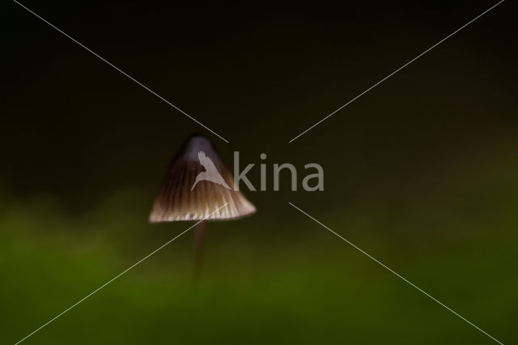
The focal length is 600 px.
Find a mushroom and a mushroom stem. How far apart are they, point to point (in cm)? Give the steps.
Mushroom: at (199, 191), depth ≈ 7.1 cm
Mushroom stem: at (198, 246), depth ≈ 6.6 cm
Gap across the image ≈ 0.6 cm
Depth gap = 7.1 - 6.6 = 0.5 cm
Total distance = √(gap across the image² + depth gap²) = √(0.6² + 0.5²) = 0.8 cm
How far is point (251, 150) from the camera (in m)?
0.080
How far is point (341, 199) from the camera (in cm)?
7.1
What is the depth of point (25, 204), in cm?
5.9
